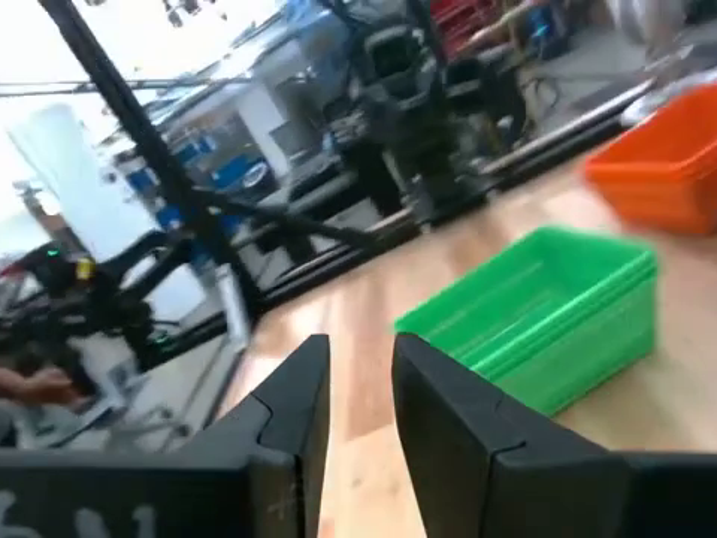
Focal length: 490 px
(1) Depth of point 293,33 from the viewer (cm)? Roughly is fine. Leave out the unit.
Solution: 355
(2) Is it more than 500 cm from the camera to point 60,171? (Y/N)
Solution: N
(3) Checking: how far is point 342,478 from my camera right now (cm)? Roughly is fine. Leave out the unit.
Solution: 38
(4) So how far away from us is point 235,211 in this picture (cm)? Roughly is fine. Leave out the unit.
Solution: 79
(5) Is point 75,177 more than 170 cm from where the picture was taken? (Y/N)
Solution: Y
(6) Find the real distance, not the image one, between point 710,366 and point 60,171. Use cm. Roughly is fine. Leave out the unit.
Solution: 420
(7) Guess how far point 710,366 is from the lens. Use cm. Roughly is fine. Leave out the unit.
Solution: 30
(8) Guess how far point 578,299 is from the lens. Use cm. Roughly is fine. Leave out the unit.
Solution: 30
